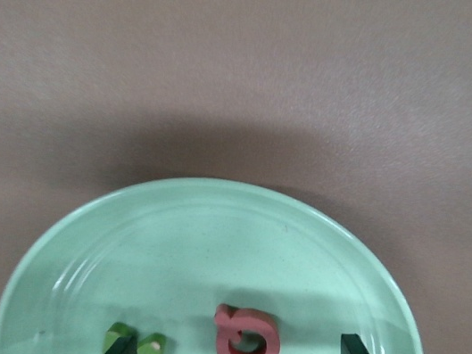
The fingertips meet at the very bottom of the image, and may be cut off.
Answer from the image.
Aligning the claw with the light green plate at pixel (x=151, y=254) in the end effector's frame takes 1.7 in left and 1.6 in up.
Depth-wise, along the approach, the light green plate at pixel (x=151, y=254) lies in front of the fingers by 0.3 in.
